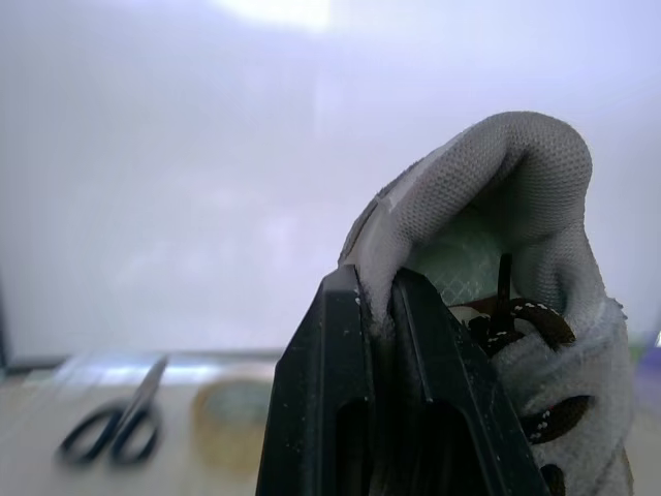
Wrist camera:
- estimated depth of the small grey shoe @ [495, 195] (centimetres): 9
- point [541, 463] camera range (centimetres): 7
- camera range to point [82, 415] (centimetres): 41
